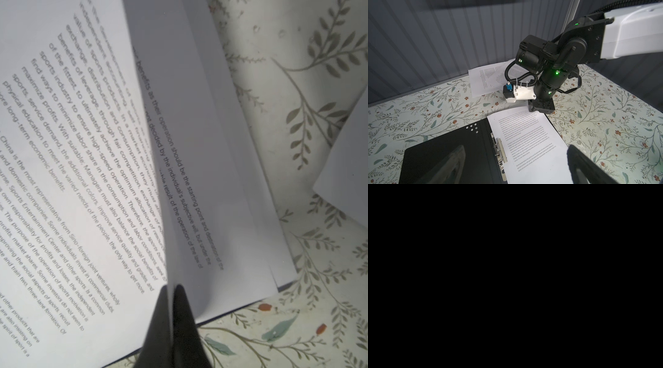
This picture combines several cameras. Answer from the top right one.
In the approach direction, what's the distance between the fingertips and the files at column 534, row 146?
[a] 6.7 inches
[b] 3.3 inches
a

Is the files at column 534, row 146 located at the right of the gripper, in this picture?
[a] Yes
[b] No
a

